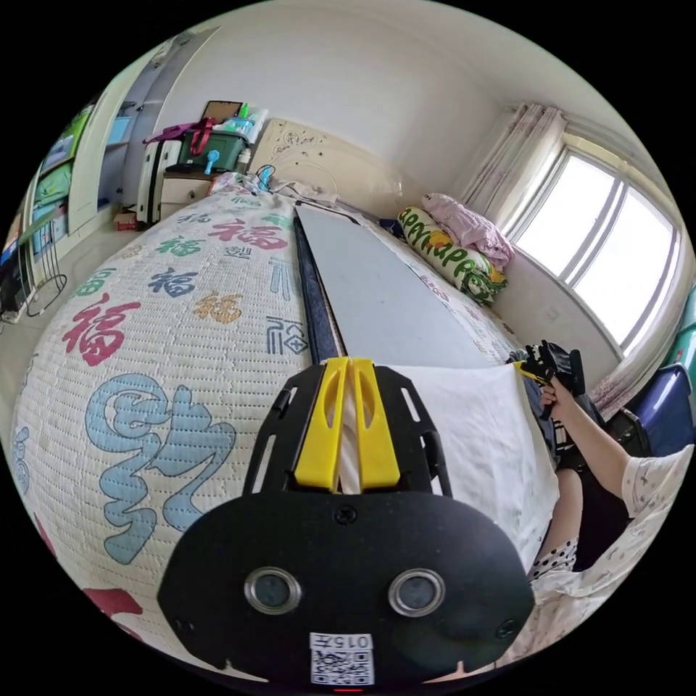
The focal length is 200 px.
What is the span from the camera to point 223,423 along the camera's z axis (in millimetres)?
187

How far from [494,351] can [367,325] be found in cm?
72.9

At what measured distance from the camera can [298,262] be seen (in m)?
0.489

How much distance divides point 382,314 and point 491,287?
5.421 ft

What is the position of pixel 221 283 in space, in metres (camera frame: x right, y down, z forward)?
(-0.242, -0.134, 0.324)

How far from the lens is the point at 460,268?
1.317 m

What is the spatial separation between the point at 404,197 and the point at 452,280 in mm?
1366

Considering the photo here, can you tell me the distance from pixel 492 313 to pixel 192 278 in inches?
80.99

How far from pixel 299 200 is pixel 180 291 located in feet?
4.736

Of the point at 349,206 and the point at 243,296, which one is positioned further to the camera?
the point at 349,206

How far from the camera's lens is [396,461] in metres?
0.065

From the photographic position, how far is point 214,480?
148 mm

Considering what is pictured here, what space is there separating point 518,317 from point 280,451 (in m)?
2.095

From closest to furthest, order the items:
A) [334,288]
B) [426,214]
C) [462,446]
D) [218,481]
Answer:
[218,481], [462,446], [334,288], [426,214]

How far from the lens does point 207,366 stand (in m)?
0.219

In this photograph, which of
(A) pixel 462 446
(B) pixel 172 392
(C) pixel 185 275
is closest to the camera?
(B) pixel 172 392

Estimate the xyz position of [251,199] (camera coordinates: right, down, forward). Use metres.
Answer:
(-0.569, -0.900, 0.890)

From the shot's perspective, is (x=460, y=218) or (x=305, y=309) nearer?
(x=305, y=309)

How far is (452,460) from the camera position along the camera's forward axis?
23.2 cm

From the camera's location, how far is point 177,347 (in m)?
0.211

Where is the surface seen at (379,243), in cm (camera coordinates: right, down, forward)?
(16.8, -63.6, 106.4)

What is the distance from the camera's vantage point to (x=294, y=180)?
5.020ft

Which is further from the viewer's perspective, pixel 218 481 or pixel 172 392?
pixel 172 392
